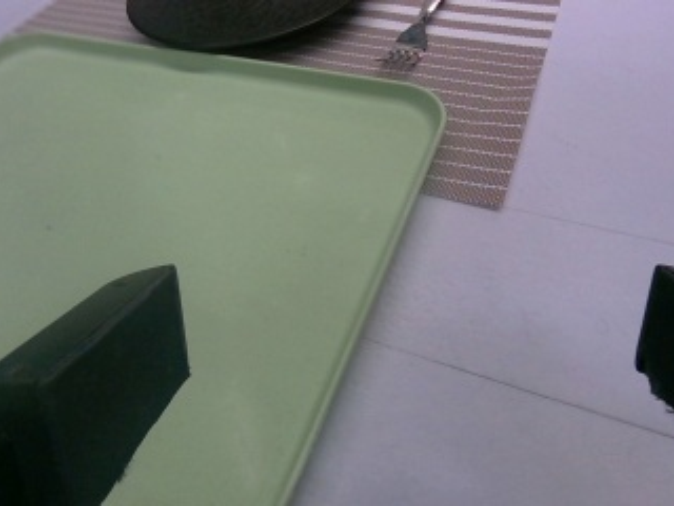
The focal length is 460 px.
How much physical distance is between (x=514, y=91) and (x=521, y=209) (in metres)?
0.097

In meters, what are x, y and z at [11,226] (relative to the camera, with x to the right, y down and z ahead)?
(-0.188, -0.015, 0.276)

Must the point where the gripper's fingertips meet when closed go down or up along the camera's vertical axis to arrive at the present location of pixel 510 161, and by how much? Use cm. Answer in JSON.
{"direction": "up", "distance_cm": 6.0}

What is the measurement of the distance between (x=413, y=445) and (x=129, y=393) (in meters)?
0.130

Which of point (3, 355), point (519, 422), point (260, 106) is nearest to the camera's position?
point (519, 422)

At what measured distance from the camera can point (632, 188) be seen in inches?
8.95

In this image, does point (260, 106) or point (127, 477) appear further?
point (260, 106)

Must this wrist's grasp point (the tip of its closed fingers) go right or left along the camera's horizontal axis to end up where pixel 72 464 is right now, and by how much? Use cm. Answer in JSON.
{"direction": "left", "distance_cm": 5.1}

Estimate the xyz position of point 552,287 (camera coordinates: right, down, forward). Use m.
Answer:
(0.099, 0.016, 0.202)

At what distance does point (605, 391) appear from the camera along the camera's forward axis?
6.83 inches

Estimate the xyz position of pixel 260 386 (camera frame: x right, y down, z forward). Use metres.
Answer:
(-0.032, 0.057, 0.195)

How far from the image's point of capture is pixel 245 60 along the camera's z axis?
317mm

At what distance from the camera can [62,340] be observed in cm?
6.5

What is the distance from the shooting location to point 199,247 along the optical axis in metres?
0.244

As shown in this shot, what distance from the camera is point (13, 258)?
26.1 centimetres

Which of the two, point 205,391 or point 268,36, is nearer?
point 205,391

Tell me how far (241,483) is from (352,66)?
266 mm

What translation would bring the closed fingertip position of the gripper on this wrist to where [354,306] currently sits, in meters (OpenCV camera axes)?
(-0.008, 0.016, 0.098)

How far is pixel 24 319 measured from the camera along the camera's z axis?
0.775 ft

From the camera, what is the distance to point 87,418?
0.209 feet

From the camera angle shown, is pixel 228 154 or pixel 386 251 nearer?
pixel 386 251

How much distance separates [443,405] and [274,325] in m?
0.082

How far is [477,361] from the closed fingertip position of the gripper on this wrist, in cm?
9.6

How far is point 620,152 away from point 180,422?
260mm

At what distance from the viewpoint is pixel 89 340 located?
65 mm

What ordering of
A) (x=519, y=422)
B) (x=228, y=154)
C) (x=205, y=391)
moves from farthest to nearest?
(x=228, y=154), (x=205, y=391), (x=519, y=422)

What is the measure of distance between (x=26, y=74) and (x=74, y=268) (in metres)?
0.219
